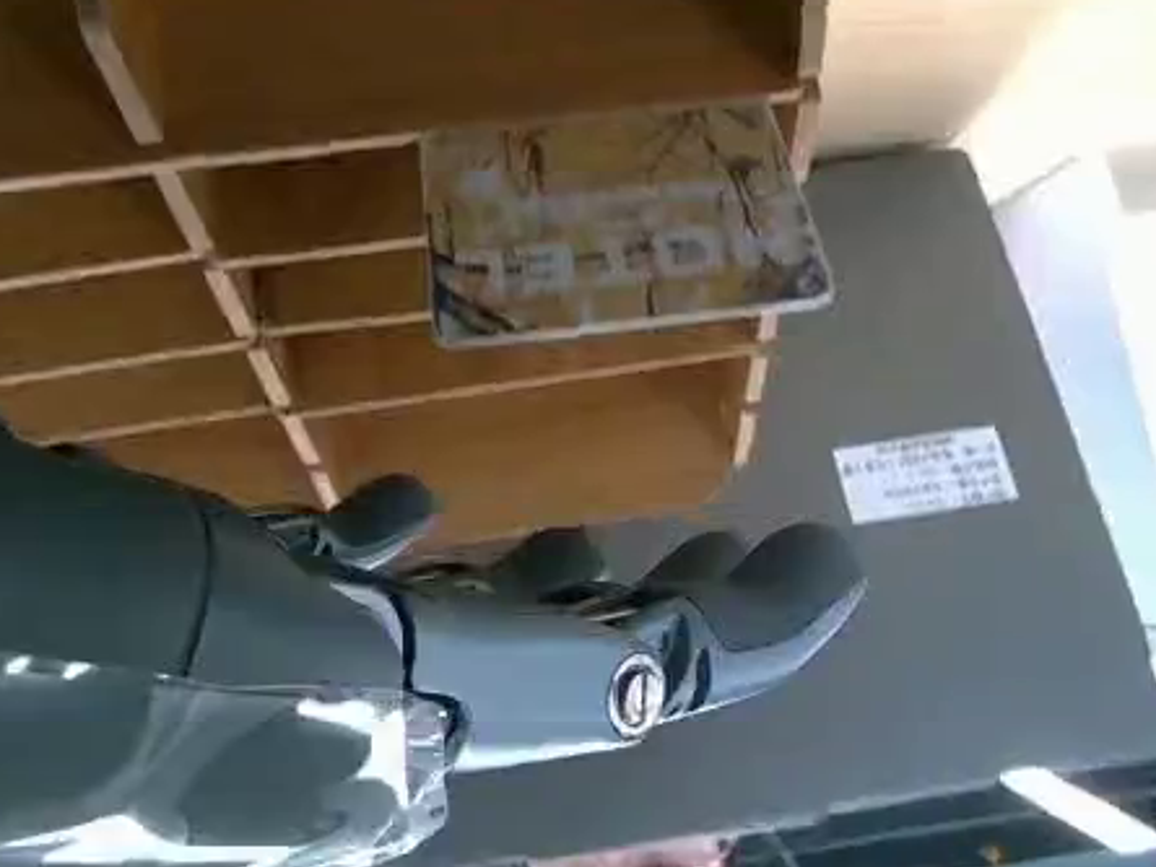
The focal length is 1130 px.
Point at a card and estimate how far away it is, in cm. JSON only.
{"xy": [616, 227], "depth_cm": 15.3}
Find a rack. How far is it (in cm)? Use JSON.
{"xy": [318, 32], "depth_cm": 16.5}
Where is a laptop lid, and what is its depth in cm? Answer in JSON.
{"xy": [993, 606], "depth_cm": 39.1}
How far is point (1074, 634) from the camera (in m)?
0.387
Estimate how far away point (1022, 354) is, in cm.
43.4
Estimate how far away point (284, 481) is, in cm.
26.7
